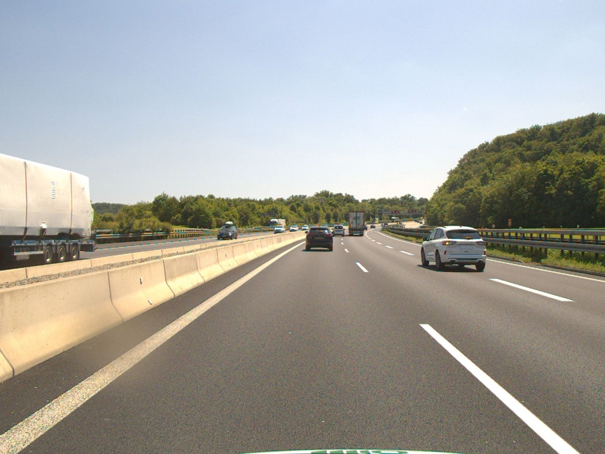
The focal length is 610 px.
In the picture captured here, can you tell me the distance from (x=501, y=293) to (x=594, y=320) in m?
4.32

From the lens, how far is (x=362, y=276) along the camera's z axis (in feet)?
63.8

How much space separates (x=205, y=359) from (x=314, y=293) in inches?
298

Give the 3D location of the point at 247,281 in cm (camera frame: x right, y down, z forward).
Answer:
(-157, 146, 1739)

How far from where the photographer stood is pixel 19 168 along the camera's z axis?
2318 cm

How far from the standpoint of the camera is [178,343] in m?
8.05

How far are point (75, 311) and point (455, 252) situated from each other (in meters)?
16.0

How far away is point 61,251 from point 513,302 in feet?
69.1

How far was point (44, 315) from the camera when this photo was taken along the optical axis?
24.2 feet

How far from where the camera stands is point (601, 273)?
73.3 feet

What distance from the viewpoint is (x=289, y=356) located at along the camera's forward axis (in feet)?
23.6

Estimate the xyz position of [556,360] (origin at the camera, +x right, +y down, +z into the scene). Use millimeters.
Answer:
(3010, 1507, 7131)

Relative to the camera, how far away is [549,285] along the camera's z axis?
1674cm

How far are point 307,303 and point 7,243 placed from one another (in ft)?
48.7

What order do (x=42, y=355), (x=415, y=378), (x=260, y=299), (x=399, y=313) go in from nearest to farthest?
(x=415, y=378), (x=42, y=355), (x=399, y=313), (x=260, y=299)

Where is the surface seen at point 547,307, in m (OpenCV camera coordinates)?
(4.95, 1.55, 12.18)

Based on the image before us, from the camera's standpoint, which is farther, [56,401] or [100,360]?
[100,360]

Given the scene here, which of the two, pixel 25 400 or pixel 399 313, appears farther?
pixel 399 313

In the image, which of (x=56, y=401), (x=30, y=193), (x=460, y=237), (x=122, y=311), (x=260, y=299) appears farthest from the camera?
(x=30, y=193)

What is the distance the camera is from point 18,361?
20.9 feet

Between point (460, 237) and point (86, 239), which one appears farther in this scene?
point (86, 239)

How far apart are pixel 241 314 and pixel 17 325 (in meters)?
4.44

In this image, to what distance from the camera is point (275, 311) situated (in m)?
11.4
